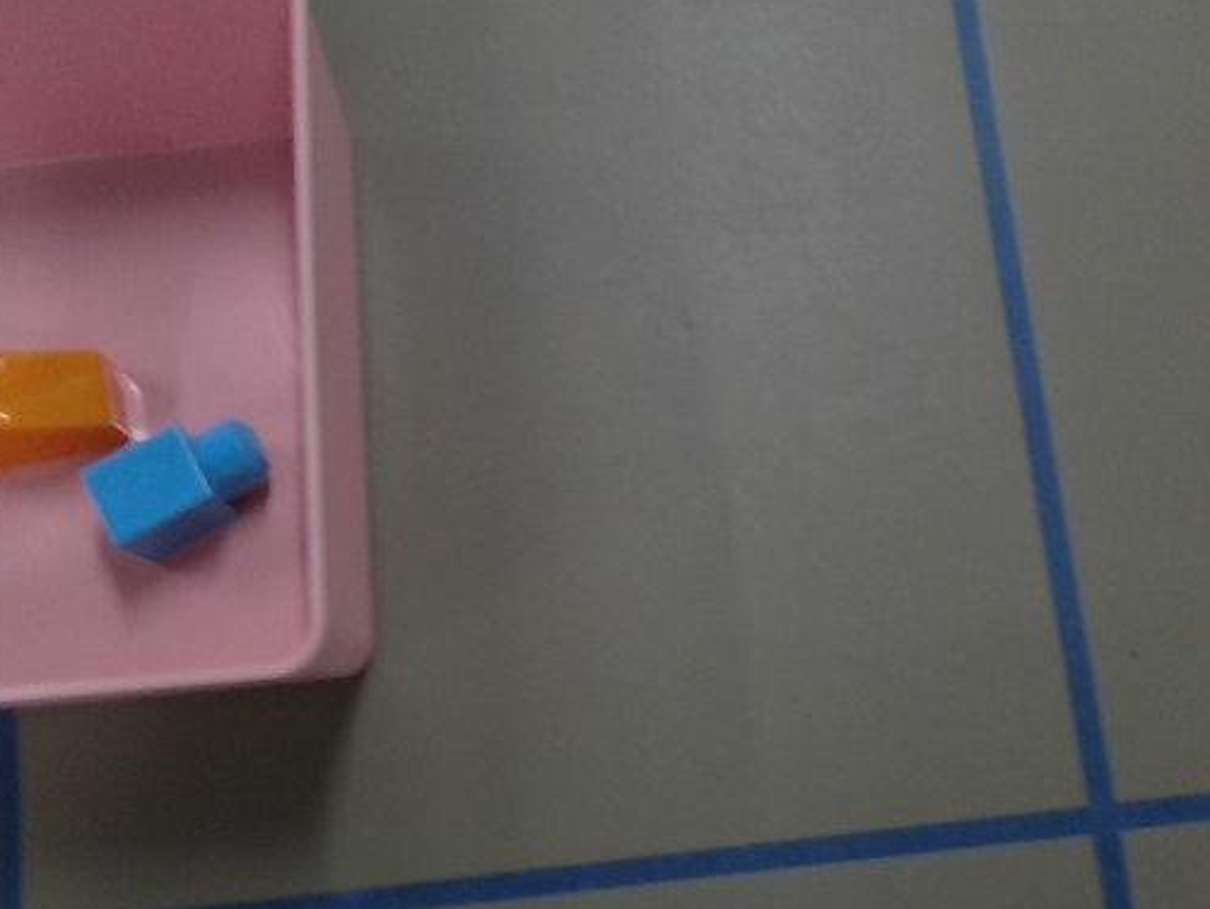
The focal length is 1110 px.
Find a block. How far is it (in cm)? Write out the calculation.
Position in the image: (162, 493)
Edges: (104, 523), (260, 446)
Apparent size = √((260 − 104)² + (523 − 446)²) = 174 px
Physical size ≈ 6.0 cm
Distance = focal length × physical size / apparent size = 1110 × 6.0 / 174 = 38.3 cm
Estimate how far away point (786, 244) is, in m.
0.440
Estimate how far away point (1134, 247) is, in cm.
43.5
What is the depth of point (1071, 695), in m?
0.403
